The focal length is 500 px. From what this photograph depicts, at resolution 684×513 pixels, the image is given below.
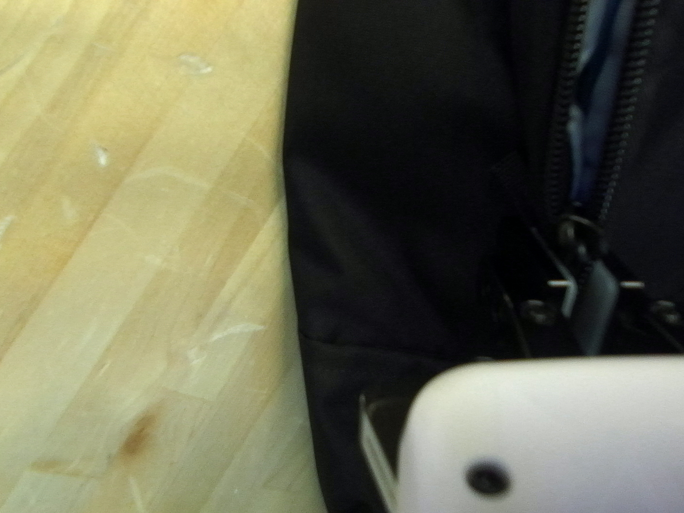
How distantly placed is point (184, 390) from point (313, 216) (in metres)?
0.092

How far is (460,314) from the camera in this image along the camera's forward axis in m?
0.220

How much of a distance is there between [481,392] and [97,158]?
141mm

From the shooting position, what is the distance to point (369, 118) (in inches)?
7.58

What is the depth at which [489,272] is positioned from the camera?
0.156 m

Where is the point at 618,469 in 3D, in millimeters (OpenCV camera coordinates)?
(38, 29, 68)

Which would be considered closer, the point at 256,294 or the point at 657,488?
the point at 657,488

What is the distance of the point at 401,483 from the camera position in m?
0.080

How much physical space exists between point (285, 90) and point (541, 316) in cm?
13.0

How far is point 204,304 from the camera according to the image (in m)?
0.205

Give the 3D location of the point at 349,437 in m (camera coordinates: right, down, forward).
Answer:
(0.004, 0.086, 0.239)

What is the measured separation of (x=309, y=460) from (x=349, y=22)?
221mm

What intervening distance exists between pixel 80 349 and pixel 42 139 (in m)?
0.075

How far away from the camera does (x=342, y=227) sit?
0.681 ft

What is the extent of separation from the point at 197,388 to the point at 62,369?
0.055 meters

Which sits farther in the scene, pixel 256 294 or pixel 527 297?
pixel 256 294

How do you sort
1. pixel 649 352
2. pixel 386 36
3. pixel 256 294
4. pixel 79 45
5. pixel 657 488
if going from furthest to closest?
pixel 256 294 → pixel 386 36 → pixel 79 45 → pixel 649 352 → pixel 657 488

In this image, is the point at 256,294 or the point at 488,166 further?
the point at 256,294

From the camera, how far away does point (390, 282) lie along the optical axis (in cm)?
21.5

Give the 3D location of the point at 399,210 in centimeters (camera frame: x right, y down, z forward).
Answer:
(2.4, -1.9, 20.5)

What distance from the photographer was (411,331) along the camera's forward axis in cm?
22.2

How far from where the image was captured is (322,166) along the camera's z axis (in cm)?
20.0

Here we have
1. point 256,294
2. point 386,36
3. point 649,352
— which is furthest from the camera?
point 256,294
